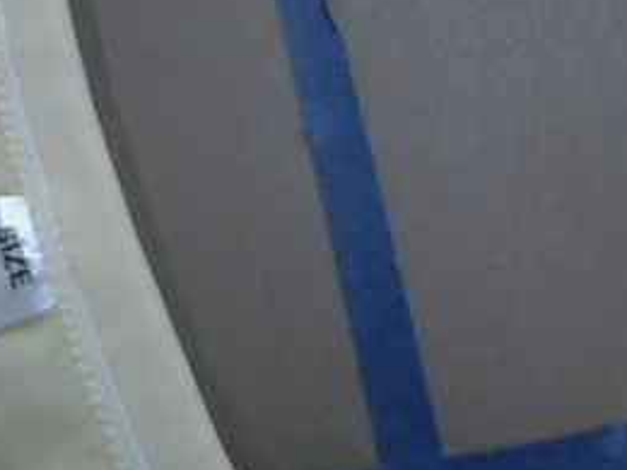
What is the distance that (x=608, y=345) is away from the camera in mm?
178

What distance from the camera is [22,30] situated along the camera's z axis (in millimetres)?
189

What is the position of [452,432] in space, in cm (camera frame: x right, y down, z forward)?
(2.1, 3.0, 17.4)

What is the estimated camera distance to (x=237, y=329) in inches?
6.97

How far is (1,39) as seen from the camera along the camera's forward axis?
0.619ft

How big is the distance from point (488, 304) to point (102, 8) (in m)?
0.08

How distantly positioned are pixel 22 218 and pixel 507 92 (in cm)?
8.3

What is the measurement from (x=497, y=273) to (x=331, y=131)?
0.117 ft

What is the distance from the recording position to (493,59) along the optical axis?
0.19 meters

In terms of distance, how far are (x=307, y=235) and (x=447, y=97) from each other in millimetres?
34

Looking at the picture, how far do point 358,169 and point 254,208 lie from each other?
0.02 m

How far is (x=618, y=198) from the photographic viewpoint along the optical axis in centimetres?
18.4

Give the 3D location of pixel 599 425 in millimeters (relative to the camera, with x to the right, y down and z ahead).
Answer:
(44, 29, 175)

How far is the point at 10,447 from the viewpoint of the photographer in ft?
0.56

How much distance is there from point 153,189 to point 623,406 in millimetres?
82

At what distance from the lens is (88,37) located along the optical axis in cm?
18.9

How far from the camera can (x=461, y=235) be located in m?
0.18

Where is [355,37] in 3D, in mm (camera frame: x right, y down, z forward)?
(7, -34, 190)
